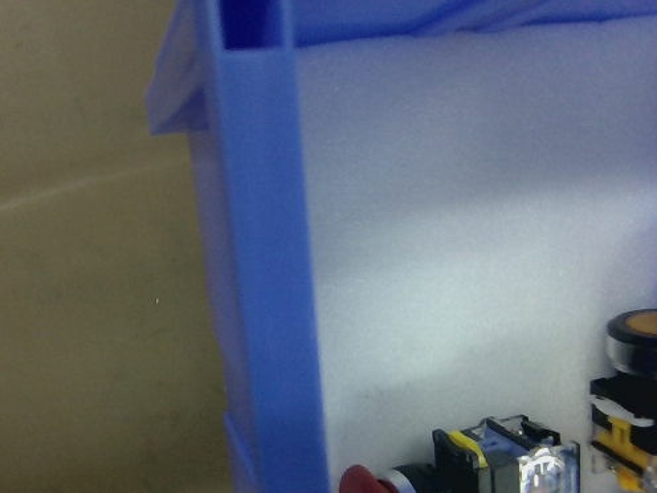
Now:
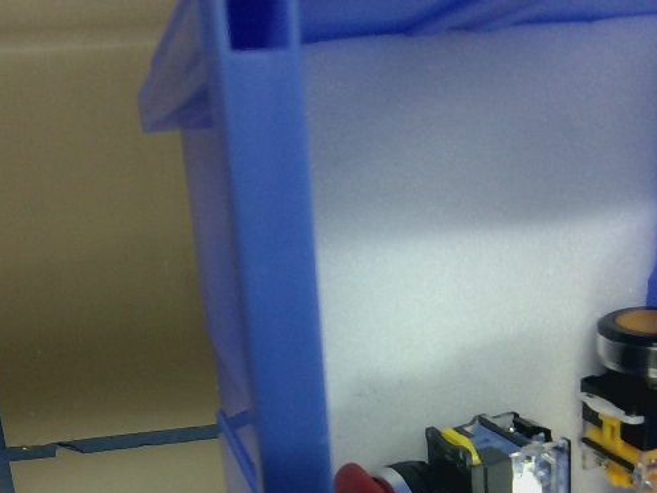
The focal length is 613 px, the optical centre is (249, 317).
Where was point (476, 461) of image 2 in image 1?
moved
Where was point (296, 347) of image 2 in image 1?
moved
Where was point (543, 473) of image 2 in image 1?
moved
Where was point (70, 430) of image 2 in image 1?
out of view
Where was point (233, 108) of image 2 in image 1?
moved
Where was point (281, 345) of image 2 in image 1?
moved
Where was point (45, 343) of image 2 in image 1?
out of view
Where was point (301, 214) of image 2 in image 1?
moved
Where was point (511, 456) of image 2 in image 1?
moved
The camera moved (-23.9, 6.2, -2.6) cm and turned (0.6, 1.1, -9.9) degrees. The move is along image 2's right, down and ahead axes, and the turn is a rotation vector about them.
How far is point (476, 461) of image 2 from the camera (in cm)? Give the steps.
Match in image 1: it moved, so can't triangulate
Depth by eye ≈ 20.3 cm
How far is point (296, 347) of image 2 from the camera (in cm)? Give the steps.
Match in image 1: it moved, so can't triangulate
Depth by eye ≈ 9.4 cm
